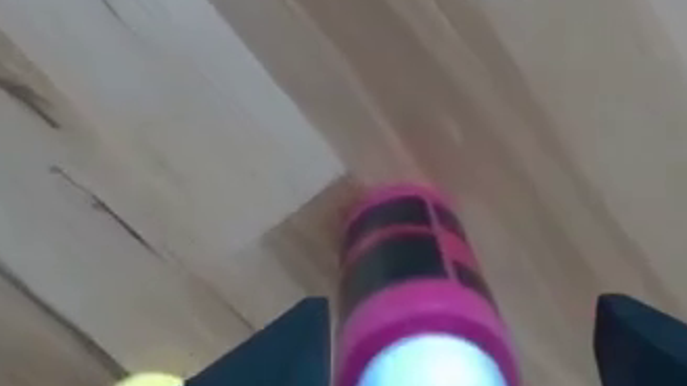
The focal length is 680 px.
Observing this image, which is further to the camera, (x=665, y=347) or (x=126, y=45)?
(x=126, y=45)

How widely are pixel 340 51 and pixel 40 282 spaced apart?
104 millimetres

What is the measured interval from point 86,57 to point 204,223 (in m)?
0.051

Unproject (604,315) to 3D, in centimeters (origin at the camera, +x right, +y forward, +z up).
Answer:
(3.9, 9.8, -1.8)

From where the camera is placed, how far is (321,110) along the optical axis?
0.591ft

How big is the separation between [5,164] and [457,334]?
13.4 cm

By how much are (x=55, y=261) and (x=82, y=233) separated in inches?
0.45

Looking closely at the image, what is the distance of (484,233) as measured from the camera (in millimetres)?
190

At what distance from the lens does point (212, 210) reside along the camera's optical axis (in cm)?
18.8

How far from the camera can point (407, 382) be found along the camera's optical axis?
99 mm

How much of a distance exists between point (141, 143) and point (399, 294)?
95 mm

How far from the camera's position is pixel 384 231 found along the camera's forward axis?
15.1cm

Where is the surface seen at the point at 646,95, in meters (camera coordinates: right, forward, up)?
(0.083, 0.178, 0.027)

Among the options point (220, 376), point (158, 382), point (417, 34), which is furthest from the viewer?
point (158, 382)

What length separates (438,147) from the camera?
7.20 inches

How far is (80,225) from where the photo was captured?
19.0 cm

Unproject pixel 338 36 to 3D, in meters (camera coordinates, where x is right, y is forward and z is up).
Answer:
(-0.001, 0.175, 0.040)

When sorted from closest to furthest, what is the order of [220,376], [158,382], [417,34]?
[220,376] < [417,34] < [158,382]

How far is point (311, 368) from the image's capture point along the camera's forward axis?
0.088 metres

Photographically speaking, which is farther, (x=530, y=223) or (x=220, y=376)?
(x=530, y=223)

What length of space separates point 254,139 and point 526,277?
8.6cm

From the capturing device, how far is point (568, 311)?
7.72 inches

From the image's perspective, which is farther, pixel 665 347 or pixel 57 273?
pixel 57 273
